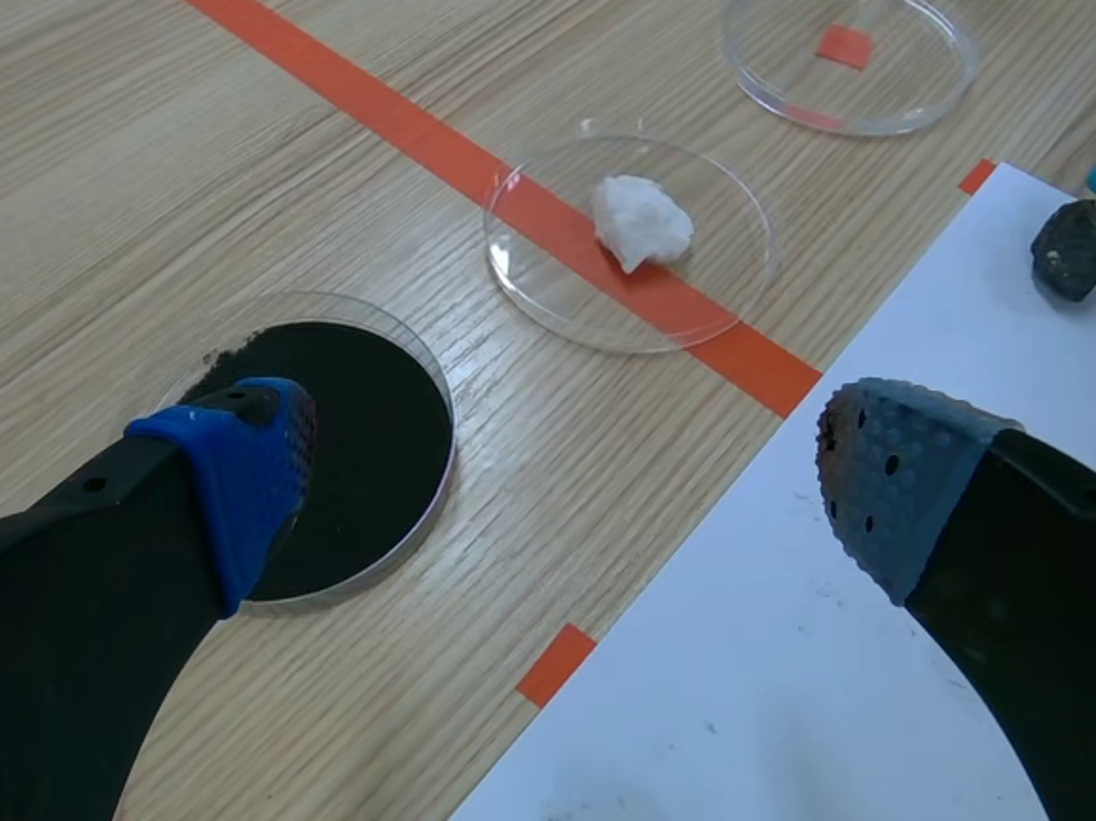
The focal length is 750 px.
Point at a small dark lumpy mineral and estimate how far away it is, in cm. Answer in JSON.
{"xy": [1066, 249], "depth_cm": 21.5}
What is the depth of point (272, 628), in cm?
17.5
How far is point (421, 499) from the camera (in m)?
0.185
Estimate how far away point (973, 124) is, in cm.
25.9
